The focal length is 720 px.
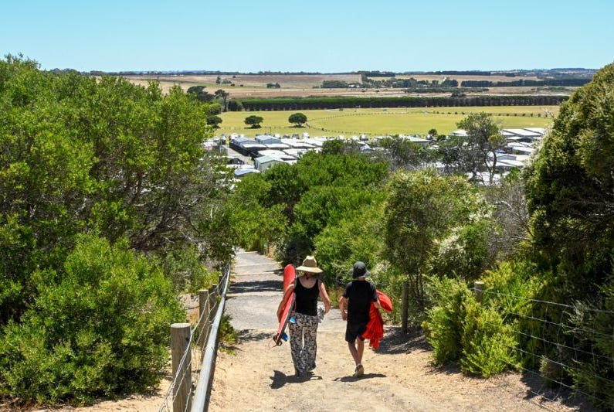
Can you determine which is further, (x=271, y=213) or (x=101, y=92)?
(x=271, y=213)

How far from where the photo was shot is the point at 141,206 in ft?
52.6

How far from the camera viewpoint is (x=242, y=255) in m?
47.2

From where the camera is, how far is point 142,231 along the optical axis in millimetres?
15984

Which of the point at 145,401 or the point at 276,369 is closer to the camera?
the point at 145,401

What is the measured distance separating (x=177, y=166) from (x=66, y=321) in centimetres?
635

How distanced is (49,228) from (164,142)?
4.90m

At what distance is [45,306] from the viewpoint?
919 cm

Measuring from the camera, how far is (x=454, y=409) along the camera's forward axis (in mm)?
7930

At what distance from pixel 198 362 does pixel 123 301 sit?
1472 millimetres

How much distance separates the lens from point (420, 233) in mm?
13531

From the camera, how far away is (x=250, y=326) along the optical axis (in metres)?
18.5

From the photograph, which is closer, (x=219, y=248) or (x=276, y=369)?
(x=276, y=369)

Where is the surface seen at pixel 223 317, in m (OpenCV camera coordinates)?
(-1.64, 2.19, 14.27)

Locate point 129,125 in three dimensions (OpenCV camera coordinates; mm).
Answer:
(-3612, -1633, 14727)

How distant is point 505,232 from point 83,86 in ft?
33.4

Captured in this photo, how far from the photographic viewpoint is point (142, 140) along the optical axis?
1497 centimetres

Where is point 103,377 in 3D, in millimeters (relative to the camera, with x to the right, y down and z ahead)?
(-2487, 2099, 8867)

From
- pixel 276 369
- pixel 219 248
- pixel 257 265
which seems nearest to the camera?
pixel 276 369

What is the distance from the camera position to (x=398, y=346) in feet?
42.2

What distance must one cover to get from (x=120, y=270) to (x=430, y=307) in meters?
6.28

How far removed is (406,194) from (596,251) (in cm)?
433

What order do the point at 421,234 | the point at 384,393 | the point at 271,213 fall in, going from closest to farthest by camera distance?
the point at 384,393 → the point at 421,234 → the point at 271,213
